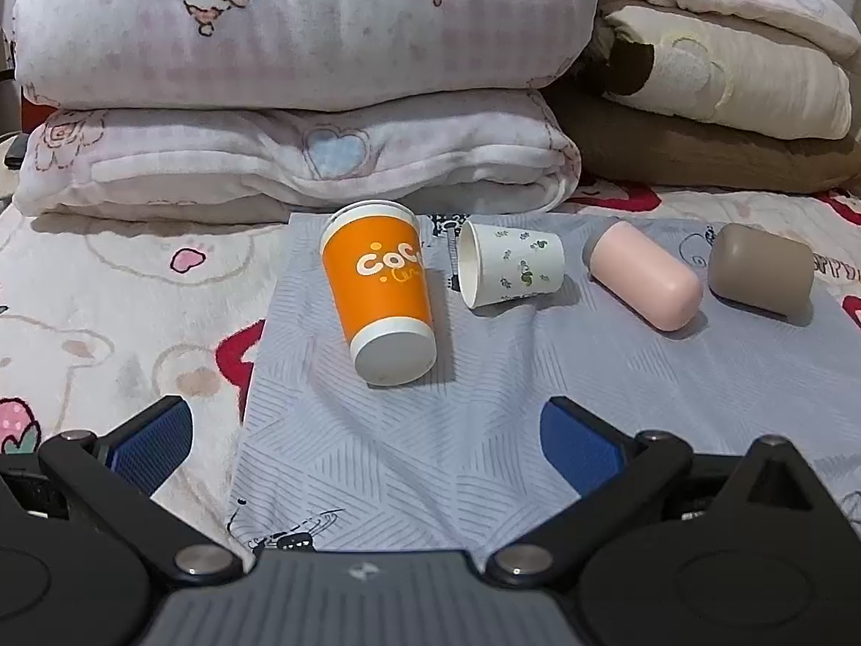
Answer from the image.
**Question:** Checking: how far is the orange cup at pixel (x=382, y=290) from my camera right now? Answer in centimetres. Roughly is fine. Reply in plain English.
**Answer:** The camera sees the orange cup at pixel (x=382, y=290) at a depth of 38 centimetres.

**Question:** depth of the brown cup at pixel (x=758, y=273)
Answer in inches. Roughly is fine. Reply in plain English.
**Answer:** Measured from the camera, the brown cup at pixel (x=758, y=273) is 16 inches away.

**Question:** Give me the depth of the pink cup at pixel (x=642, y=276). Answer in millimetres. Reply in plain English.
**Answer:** The pink cup at pixel (x=642, y=276) lies at roughly 424 millimetres from the camera.

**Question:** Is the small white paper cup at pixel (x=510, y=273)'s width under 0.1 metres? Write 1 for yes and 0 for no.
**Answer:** 1

